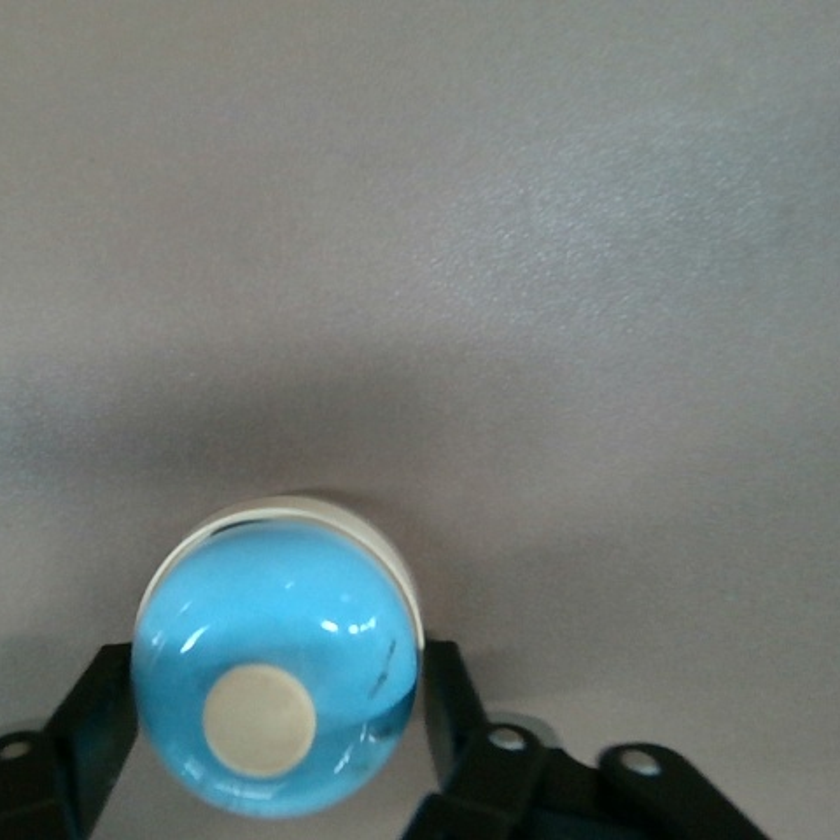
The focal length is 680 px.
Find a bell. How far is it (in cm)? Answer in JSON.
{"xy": [280, 674], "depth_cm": 11.6}
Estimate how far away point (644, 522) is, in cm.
15.2
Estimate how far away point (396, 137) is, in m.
0.146
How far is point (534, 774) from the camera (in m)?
0.103
